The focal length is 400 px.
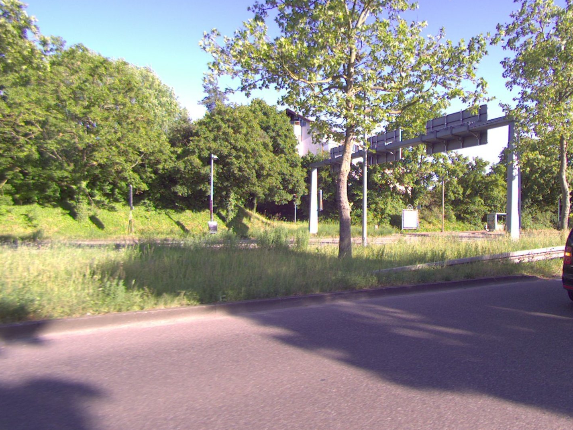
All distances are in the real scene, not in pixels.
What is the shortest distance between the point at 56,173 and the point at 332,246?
27408mm

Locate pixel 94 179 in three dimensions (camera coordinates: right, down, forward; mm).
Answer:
(-15383, -2775, 33429)

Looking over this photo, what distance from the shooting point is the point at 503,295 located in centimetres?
682

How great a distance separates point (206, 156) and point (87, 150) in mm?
9764

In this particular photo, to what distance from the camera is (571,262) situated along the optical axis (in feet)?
17.3

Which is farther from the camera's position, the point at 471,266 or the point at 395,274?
the point at 471,266

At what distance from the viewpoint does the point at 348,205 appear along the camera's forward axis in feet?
38.2

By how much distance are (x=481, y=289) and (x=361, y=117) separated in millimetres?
5101

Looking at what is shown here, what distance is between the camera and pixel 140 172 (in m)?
34.3

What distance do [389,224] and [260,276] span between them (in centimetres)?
3925

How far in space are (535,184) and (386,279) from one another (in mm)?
54116

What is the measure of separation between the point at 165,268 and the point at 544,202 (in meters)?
63.9

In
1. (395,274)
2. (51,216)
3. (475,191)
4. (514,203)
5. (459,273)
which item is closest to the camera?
(395,274)

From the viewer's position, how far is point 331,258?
10.6m

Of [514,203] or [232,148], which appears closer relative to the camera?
[514,203]

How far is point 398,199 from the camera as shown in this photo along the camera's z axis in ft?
150

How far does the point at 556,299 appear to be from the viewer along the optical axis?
590 cm

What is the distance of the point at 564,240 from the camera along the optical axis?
5454 millimetres

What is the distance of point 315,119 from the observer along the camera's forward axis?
12.1 meters

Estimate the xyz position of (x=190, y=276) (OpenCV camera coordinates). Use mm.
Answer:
(-1728, 1072, 7399)

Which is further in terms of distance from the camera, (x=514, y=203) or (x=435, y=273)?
(x=514, y=203)

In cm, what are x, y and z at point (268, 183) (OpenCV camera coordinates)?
(-167, -285, 3722)

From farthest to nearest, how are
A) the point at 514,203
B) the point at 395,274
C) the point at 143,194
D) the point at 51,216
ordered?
the point at 143,194
the point at 51,216
the point at 514,203
the point at 395,274
